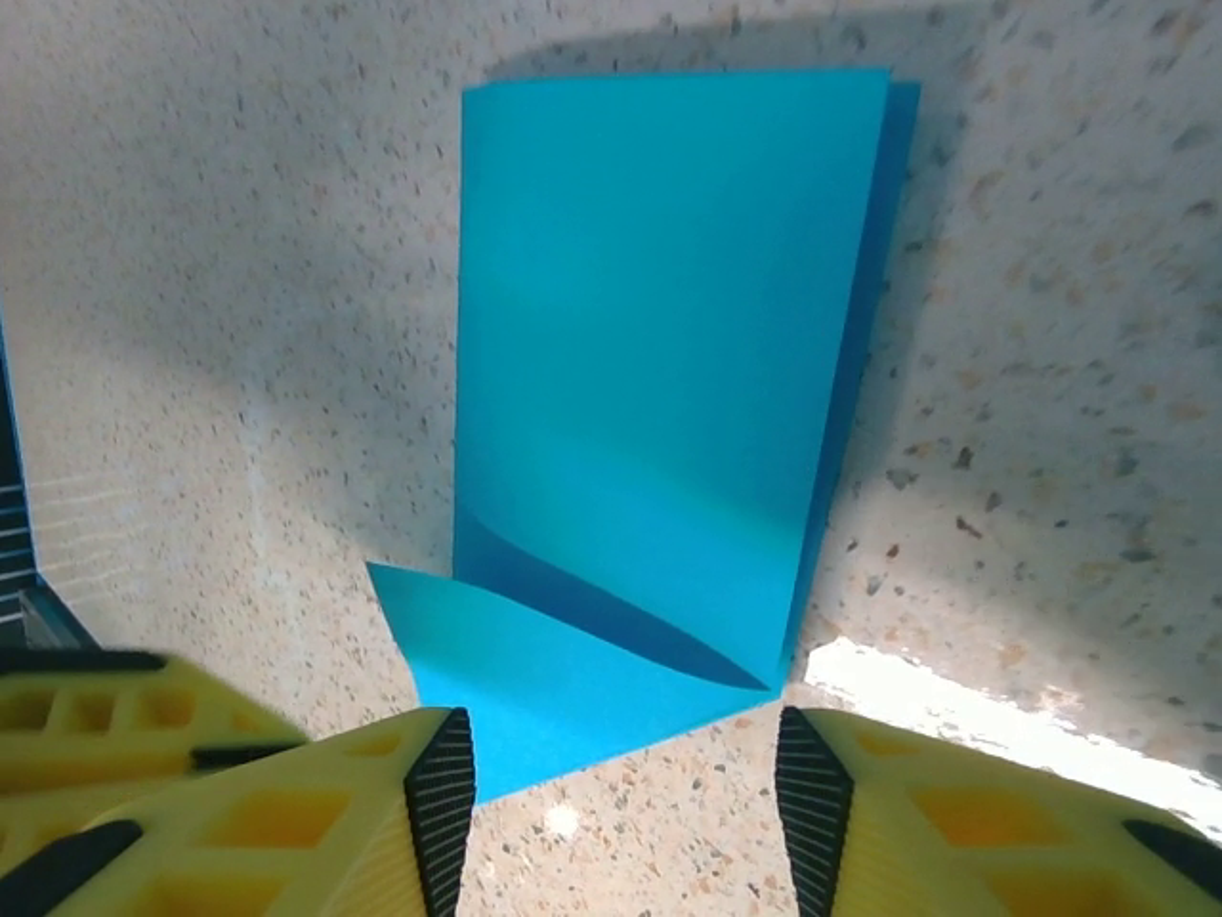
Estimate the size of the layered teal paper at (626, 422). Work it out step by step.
Physical size ≈ 14.7 cm
Edge pixels: (556, 773), (696, 75)
Apparent size = sqrt((696 - 556)^2 + (773 - 75)^2) = 712 px
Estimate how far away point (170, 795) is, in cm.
6.7
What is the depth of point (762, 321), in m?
0.121
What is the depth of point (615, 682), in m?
0.155
